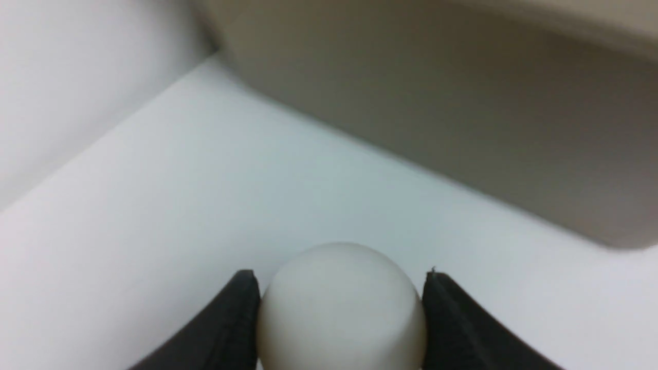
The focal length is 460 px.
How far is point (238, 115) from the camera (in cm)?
19.4
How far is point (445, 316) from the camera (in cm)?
9.7
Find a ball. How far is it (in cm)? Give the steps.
Location: (341, 315)
Endpoints: (260, 306), (421, 306)
Size in pixels = 421 - 260 = 161 px
Actual size: about 3.6 cm
Distance from the camera = focal length * actual size / size in pixels = 460 * 3.6 / 161 = 10.3 cm
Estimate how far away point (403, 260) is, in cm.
15.0
